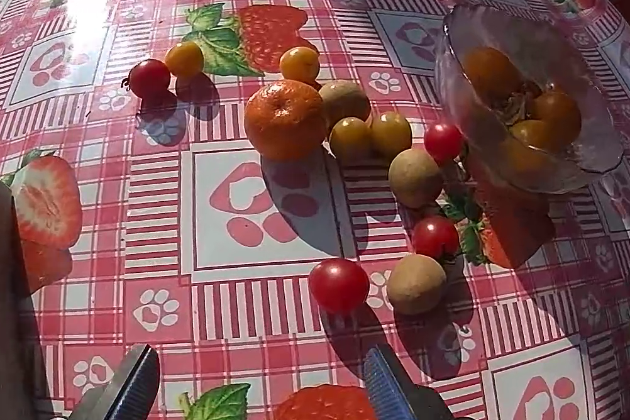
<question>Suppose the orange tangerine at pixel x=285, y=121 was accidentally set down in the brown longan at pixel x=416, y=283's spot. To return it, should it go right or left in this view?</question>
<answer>Left</answer>
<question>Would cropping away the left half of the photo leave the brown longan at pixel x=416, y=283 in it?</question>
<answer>Yes</answer>
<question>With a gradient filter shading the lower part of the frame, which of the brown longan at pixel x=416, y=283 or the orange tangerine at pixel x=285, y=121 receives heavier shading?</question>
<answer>The brown longan</answer>
